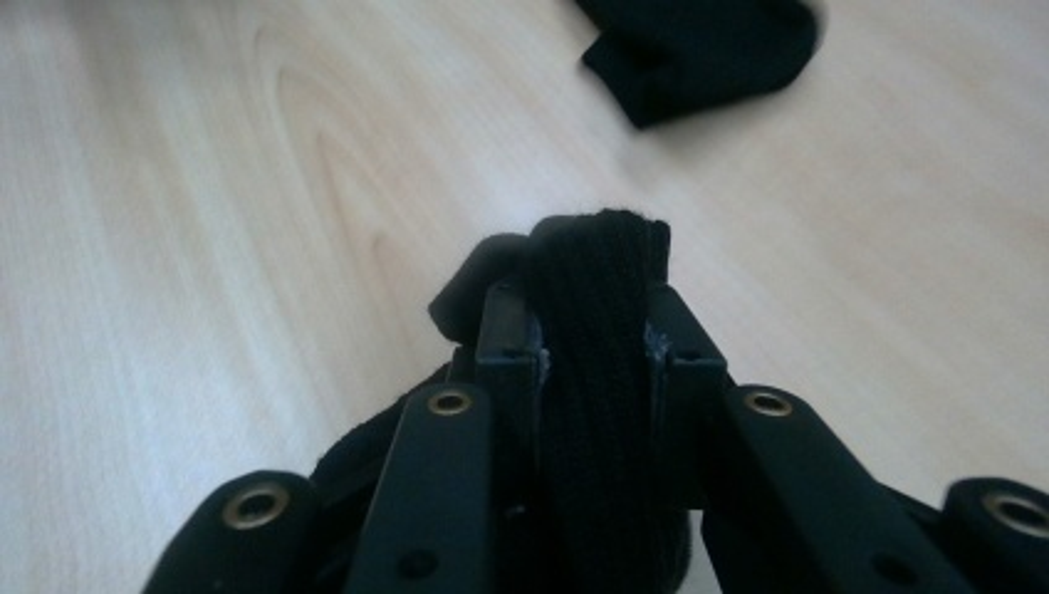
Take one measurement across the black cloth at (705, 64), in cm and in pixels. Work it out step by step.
Actual size: about 8.8 cm
Edge pixels: (587, 64), (802, 64)
Size in the image = 802 - 587 = 215 px
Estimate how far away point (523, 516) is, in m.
0.075
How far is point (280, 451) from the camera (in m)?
0.134
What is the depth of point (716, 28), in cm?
21.0
